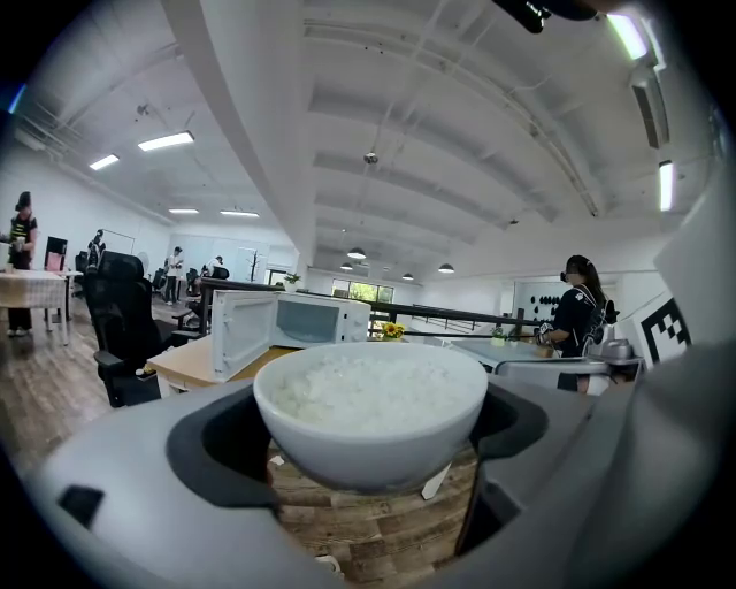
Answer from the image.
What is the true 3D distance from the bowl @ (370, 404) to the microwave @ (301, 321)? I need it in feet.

3.2 feet.

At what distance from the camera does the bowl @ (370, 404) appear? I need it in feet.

0.3 feet.

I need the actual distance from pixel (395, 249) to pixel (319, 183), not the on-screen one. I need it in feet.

10.7 feet.

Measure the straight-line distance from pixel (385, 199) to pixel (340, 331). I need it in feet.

13.3 feet.

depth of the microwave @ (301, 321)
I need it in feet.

3.2 feet.

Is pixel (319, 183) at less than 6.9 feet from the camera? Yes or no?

No.

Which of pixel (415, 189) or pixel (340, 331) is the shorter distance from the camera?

Pixel (340, 331).

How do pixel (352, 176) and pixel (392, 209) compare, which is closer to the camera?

Pixel (352, 176).

